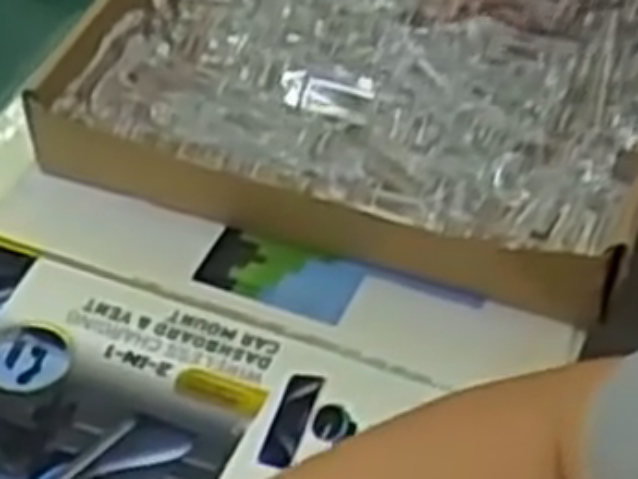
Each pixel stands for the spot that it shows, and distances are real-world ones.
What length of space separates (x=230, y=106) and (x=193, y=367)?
0.14 meters

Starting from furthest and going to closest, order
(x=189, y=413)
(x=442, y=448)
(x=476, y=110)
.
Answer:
(x=476, y=110) → (x=189, y=413) → (x=442, y=448)

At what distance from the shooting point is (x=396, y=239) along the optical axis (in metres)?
0.63

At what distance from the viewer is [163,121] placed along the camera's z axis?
65.2 cm

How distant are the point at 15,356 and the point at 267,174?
0.14 meters

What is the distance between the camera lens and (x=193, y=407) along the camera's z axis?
1.963 feet

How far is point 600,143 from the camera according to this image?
0.65 meters

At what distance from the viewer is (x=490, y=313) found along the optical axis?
24.86 inches

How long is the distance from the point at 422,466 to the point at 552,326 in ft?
0.48

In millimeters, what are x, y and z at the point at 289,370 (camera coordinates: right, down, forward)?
(-13, 59, 613)

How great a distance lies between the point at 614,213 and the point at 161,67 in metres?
0.25

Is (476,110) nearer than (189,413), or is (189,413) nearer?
(189,413)

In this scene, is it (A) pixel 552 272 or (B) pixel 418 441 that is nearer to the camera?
(B) pixel 418 441

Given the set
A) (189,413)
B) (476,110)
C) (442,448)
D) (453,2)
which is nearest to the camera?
(442,448)

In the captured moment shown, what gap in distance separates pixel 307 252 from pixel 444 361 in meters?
0.08

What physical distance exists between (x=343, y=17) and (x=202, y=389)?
0.23 meters

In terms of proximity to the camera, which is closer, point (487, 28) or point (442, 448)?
point (442, 448)

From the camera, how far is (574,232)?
0.64 meters

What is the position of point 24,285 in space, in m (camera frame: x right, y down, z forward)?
(-0.140, 0.022, 0.651)

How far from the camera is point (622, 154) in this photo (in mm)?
644

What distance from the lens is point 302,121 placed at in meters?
0.65

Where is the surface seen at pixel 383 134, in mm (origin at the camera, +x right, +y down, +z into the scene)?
(31, -51, 666)

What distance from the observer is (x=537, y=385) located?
51.7 cm
